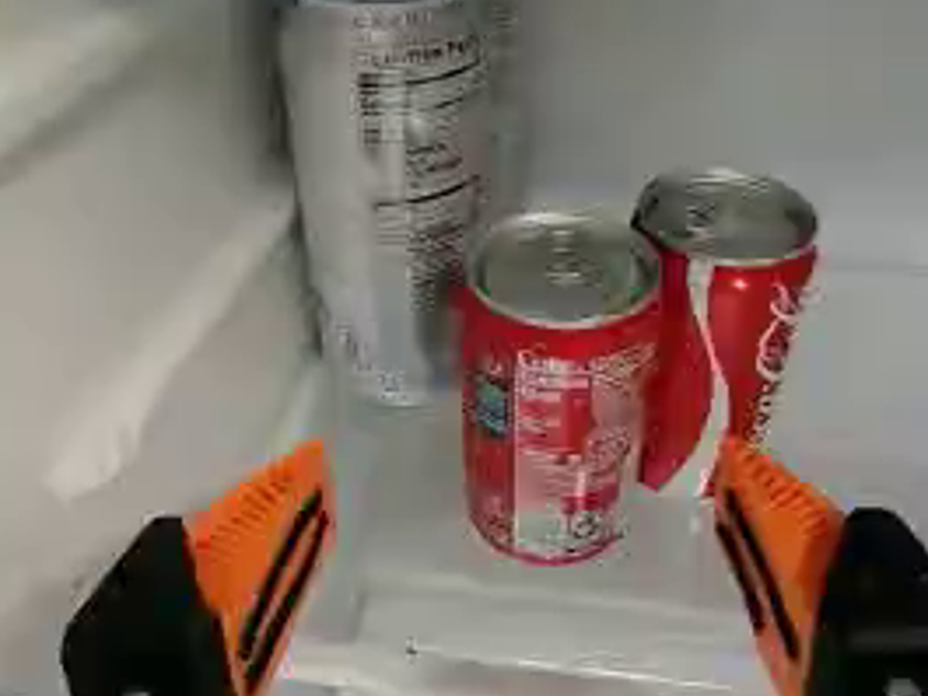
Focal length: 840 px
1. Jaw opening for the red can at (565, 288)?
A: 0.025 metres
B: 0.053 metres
B
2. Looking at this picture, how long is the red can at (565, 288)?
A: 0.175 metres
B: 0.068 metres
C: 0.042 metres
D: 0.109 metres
D
